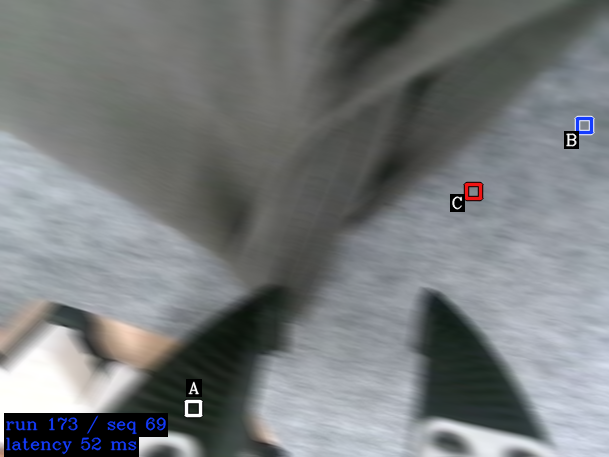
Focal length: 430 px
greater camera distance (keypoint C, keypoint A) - keypoint C
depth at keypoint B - 12 centimeters
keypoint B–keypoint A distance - 12 centimeters
